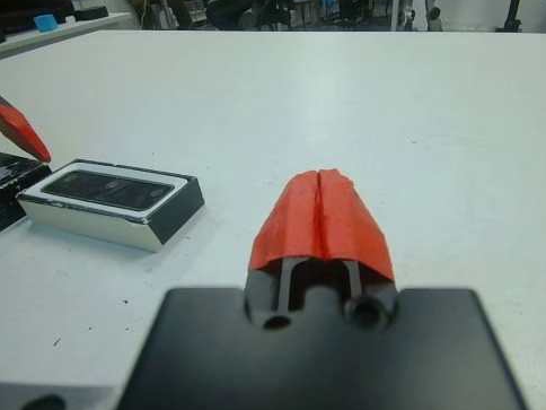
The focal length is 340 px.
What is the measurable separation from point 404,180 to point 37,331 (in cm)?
21.7

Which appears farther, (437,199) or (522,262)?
(437,199)

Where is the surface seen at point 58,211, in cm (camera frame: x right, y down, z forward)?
(-12.8, 0.4, 22.0)

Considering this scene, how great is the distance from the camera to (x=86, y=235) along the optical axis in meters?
0.221

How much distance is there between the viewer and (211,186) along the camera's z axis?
247 mm

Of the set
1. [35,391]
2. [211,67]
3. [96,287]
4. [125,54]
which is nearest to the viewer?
[35,391]

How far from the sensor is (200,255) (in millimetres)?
192

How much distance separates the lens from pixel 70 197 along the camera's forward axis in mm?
222

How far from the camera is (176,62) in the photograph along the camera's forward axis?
1.787 feet

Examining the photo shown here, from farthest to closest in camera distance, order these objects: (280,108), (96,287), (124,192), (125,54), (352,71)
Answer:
(125,54)
(352,71)
(280,108)
(124,192)
(96,287)

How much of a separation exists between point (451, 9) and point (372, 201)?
310.6cm

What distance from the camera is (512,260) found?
0.503ft

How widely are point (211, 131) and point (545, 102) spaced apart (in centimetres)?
31.7

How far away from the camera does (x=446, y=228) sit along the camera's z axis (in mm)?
178

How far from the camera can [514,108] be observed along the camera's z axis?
28.5cm

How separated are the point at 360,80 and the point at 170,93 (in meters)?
0.229

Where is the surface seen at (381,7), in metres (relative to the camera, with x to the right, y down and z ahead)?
(0.955, -1.736, 2.882)

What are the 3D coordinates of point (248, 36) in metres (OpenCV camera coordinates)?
(-0.045, -0.322, 0.661)

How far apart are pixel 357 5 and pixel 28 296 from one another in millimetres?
3195

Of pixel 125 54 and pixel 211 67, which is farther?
pixel 125 54

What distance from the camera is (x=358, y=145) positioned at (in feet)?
0.881
